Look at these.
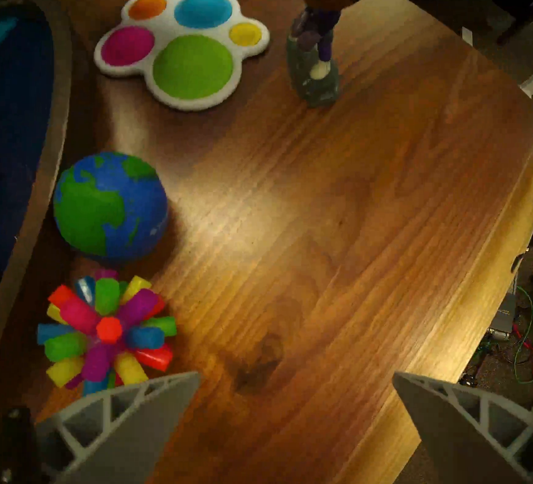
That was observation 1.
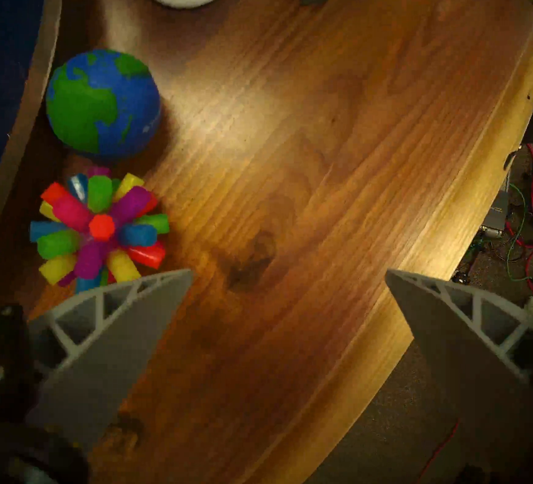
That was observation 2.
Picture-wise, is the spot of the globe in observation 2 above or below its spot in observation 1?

above

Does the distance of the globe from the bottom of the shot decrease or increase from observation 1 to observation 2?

increase

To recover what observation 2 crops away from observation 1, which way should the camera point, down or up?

up

